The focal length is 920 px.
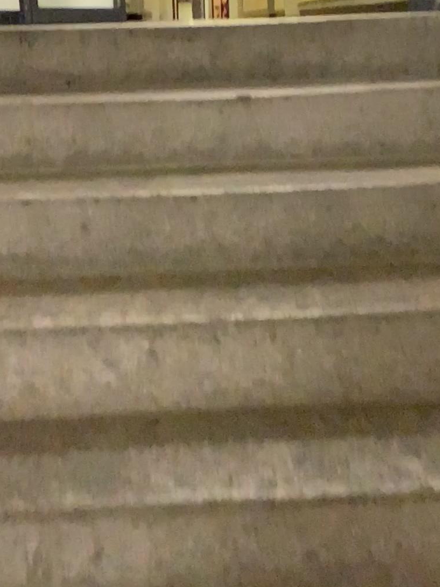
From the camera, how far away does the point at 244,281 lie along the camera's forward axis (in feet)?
5.76

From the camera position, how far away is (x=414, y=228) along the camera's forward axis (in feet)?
5.98

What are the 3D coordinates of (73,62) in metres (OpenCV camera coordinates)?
(-0.35, -0.55, 2.15)

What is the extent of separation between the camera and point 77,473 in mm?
1331

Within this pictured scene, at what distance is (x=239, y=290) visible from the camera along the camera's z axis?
1.63m

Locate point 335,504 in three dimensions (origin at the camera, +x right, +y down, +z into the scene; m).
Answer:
(0.16, 0.29, 1.30)

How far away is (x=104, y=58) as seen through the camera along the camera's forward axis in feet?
7.04

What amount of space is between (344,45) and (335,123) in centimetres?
29

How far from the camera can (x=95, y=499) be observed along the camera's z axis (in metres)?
1.30

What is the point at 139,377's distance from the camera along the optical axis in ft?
5.06

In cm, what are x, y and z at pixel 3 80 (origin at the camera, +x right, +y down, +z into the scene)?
(-52, -51, 218)

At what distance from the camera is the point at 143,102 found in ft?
6.55

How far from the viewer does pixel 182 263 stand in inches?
71.4
